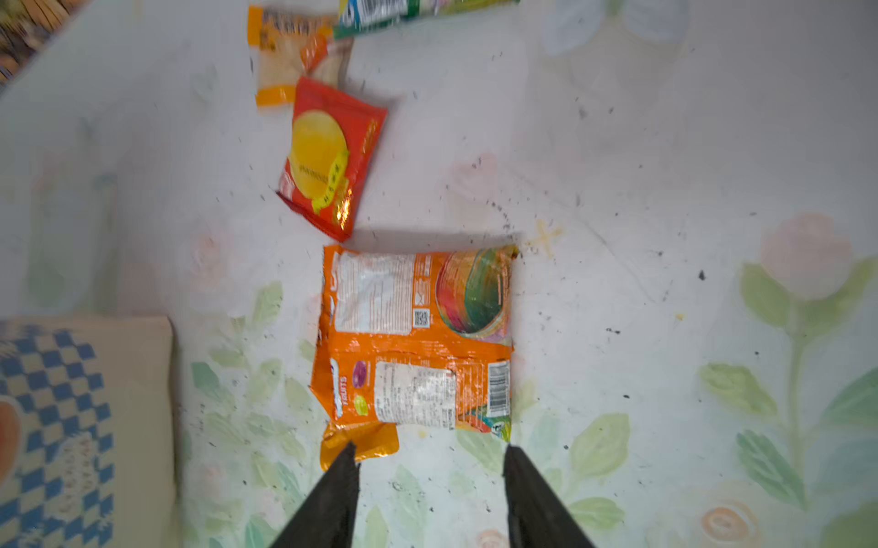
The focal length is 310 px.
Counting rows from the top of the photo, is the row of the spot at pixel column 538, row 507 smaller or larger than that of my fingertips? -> larger
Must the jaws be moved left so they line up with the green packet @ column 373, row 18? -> yep
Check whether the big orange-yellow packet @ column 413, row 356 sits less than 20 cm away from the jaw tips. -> yep
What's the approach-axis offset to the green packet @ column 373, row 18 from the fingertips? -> 21.9 cm
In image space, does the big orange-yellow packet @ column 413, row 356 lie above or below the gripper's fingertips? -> above
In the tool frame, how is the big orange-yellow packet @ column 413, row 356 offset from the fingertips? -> left 1.0 cm, then down 4.7 cm, then forward 11.0 cm
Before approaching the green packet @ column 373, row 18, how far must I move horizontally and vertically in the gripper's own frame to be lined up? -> left 3.8 cm, then up 15.2 cm
